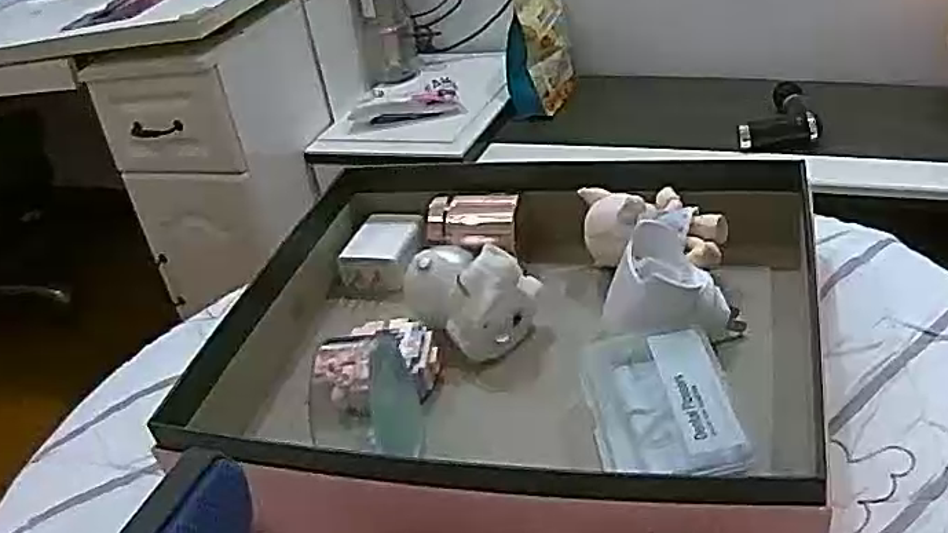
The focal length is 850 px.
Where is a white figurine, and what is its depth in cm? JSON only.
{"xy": [480, 294], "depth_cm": 41.1}
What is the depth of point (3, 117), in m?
1.654
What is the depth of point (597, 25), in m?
1.532
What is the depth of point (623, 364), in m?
0.370
